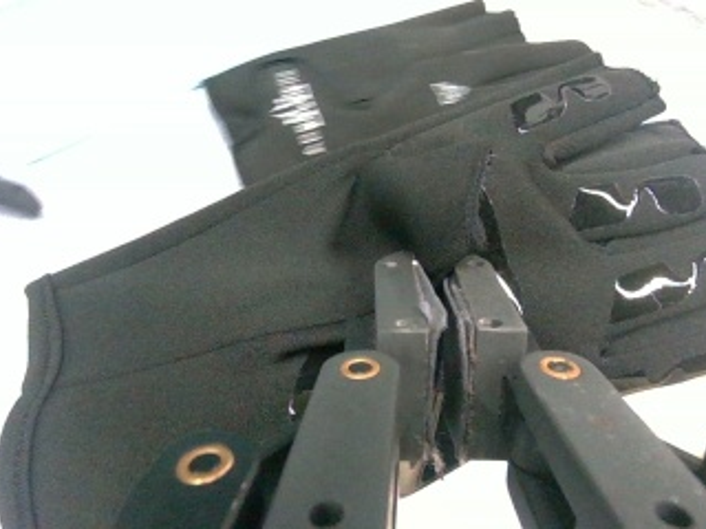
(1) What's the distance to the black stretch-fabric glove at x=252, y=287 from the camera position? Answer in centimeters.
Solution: Looks like 14.0 cm.
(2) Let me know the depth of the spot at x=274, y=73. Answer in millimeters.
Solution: Looks like 265 mm.
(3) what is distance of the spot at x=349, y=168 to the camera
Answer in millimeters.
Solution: Its depth is about 155 mm.
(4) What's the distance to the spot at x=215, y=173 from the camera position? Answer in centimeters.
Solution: Close to 25.5 cm.
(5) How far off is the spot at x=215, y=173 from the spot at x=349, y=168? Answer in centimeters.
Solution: Best guess: 12.4 cm.
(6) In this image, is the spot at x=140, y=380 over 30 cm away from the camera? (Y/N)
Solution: N
